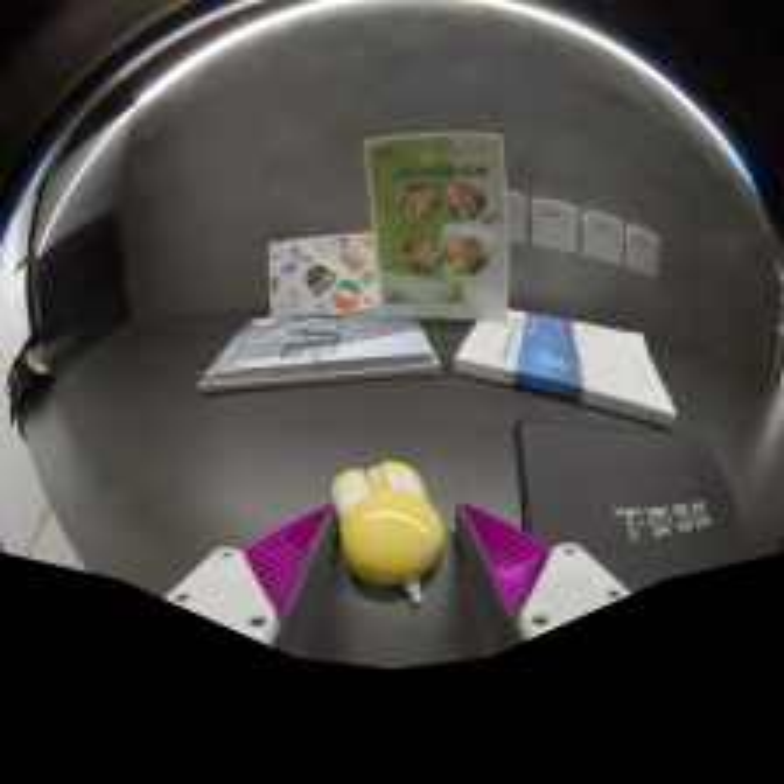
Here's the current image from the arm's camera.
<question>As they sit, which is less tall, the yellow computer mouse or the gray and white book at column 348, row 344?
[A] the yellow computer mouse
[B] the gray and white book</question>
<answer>[B]</answer>
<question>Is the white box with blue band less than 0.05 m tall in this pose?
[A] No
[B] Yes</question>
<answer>[B]</answer>
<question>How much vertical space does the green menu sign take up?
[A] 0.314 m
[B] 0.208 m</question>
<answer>[A]</answer>
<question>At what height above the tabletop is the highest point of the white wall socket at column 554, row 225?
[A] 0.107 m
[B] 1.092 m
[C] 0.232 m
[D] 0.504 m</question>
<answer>[C]</answer>
